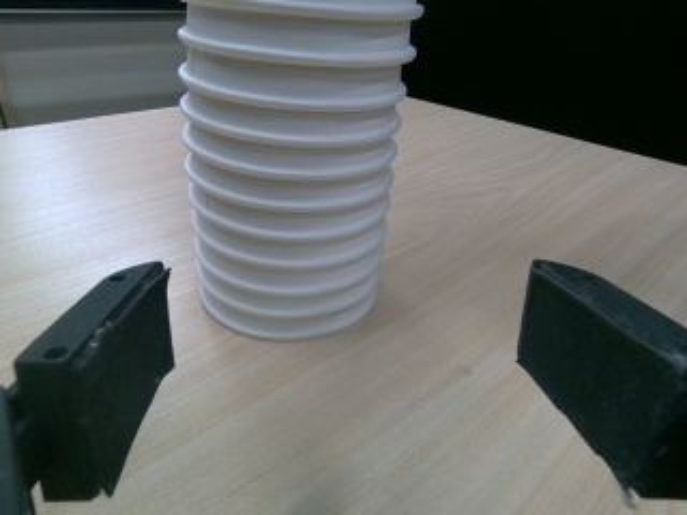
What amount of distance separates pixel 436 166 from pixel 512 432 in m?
0.272

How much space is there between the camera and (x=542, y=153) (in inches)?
17.84

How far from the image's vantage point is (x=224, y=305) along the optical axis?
0.195m

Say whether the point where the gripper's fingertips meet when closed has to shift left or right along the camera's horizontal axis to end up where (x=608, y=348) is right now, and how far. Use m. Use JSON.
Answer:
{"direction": "right", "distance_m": 0.043}

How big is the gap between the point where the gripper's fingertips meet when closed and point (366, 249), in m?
0.080

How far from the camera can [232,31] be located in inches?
5.54

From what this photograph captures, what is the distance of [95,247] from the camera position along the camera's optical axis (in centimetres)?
24.7

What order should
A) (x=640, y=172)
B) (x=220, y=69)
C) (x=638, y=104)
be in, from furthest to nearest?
(x=638, y=104) → (x=640, y=172) → (x=220, y=69)

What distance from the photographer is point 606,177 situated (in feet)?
1.338

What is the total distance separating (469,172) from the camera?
39.3 centimetres

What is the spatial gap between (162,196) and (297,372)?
0.187 meters

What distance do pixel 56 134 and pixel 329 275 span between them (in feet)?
1.177

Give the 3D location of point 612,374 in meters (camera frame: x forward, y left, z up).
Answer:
(0.077, -0.042, -0.018)

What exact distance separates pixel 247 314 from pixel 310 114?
0.085 metres

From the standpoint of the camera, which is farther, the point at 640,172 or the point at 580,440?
the point at 640,172

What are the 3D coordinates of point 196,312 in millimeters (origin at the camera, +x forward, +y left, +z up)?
(207, 67, -25)

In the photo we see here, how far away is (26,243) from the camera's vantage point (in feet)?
0.796

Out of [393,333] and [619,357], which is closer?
[619,357]

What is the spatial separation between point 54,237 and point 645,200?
1.344 feet

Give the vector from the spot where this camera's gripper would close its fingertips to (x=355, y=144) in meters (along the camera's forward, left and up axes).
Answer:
(0.049, -0.005, 0.047)

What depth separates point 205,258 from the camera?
19.3 cm

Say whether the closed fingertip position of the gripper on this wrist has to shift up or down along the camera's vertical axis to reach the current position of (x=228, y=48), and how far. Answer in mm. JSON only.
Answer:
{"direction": "up", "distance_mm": 72}

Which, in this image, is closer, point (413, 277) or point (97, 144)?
point (413, 277)

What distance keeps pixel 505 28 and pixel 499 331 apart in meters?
0.673

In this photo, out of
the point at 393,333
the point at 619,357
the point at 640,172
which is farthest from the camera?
the point at 640,172

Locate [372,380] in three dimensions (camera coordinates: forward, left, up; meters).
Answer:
(0.182, -0.011, -0.048)

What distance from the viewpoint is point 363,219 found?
185mm
